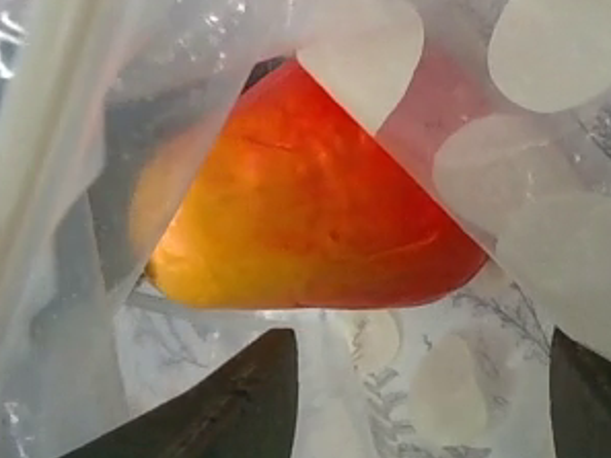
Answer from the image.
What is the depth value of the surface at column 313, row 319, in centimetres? 25.9 cm
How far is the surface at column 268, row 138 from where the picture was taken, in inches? 6.1 in
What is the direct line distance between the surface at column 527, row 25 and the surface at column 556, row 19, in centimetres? 0.8 cm
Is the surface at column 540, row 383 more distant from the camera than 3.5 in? Yes
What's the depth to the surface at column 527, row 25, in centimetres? 16.8 cm
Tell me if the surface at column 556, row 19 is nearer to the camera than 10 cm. No
